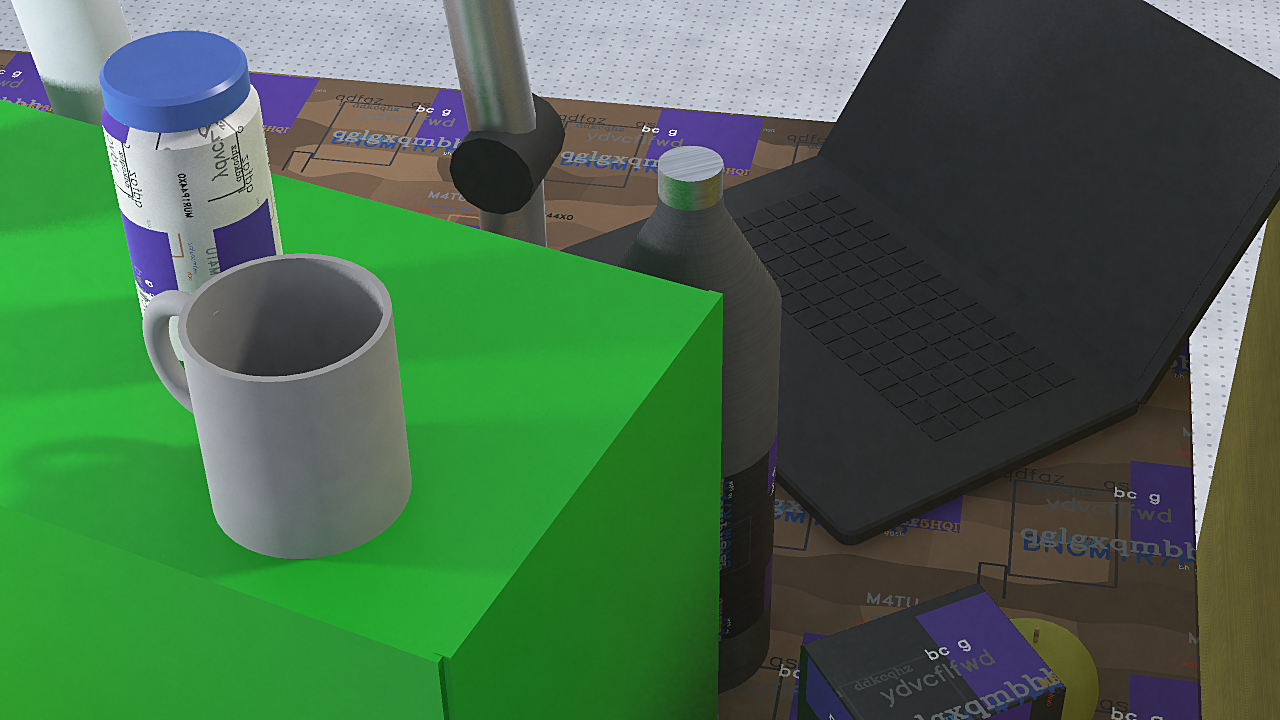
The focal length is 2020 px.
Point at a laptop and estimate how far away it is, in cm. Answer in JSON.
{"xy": [998, 244], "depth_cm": 135.2}
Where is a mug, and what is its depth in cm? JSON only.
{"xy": [296, 431], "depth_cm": 72.2}
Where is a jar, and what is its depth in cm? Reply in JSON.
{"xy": [187, 161], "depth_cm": 78.4}
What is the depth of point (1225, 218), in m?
1.234
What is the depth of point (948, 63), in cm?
140.9
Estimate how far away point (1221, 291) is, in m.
2.409
